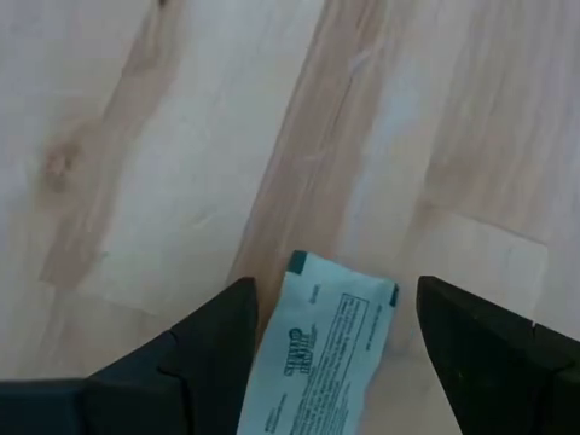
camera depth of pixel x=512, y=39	12.0cm.
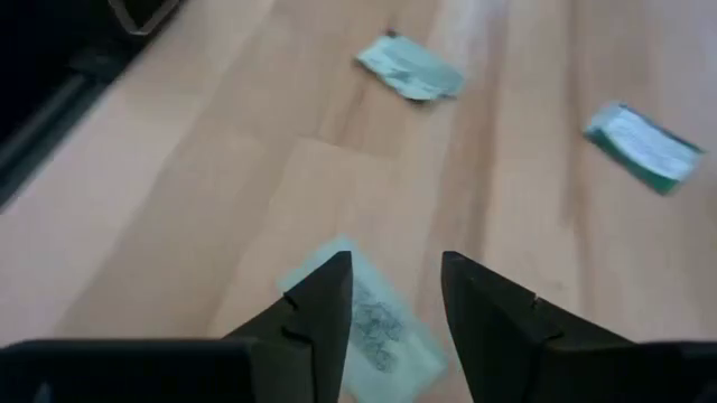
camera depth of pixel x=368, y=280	14.0cm.
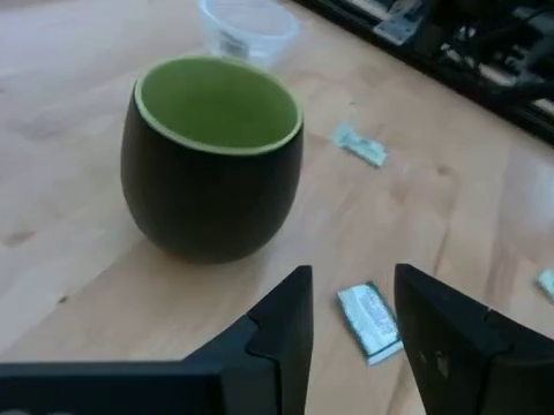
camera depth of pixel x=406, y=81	51.7cm.
